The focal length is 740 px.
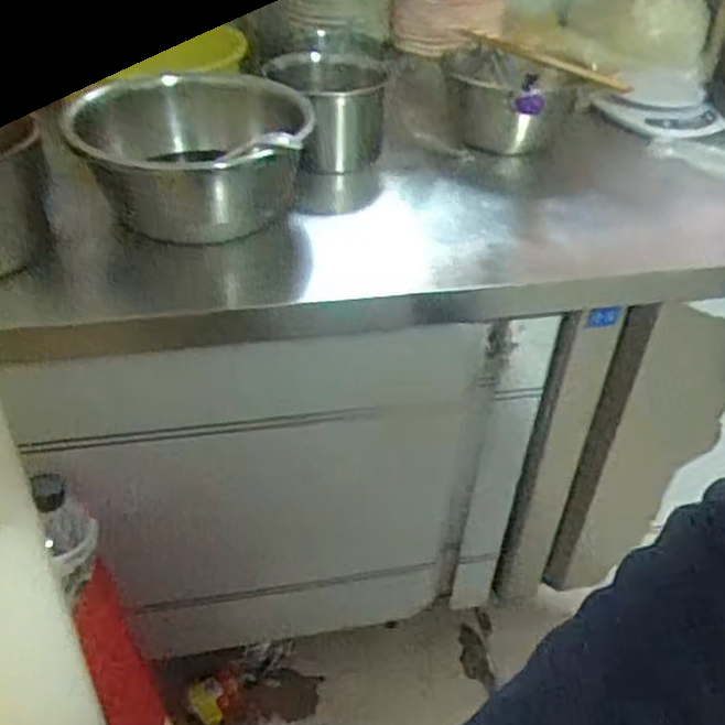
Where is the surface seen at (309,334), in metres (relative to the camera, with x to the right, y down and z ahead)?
(-0.052, -0.027, 0.717)

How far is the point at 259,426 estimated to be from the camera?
0.81 m

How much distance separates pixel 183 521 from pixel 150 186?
1.310ft

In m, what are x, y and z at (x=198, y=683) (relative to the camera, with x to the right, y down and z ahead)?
(-0.243, 0.476, 1.101)

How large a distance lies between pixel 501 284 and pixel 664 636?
0.44 metres

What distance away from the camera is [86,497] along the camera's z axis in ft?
2.64

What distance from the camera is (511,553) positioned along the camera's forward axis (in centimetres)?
110.2

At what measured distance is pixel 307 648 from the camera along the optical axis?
1.18 metres

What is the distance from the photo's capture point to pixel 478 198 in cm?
82.4

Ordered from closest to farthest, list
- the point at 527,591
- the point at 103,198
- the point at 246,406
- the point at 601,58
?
the point at 103,198 < the point at 246,406 < the point at 601,58 < the point at 527,591

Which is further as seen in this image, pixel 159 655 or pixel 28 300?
pixel 159 655

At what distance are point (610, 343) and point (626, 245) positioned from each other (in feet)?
0.38

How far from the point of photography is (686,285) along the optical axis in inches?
30.74

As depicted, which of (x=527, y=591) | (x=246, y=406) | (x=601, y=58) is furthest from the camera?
(x=527, y=591)

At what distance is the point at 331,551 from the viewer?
3.187 feet

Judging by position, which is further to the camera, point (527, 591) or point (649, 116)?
point (527, 591)

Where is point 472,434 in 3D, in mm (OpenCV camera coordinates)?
(132, 87, 896)

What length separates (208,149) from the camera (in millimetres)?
817

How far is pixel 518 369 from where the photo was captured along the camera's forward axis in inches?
32.80

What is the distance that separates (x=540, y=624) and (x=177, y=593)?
25.56 inches

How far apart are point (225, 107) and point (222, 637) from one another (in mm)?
686

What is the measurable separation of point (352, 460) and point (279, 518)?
123 mm
